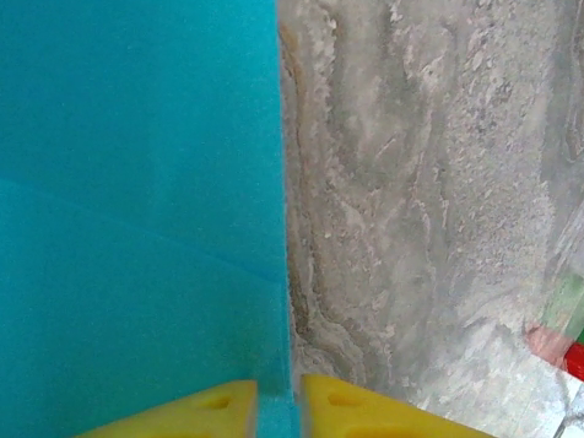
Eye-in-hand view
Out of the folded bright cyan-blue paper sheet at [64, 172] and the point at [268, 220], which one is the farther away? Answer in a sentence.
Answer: The point at [268, 220] sits farther back.
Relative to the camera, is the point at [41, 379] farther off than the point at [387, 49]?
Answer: no
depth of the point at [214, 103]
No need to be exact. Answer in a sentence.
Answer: It's roughly 6 cm from the lens.
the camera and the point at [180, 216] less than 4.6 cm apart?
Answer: no
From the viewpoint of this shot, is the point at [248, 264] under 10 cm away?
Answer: yes
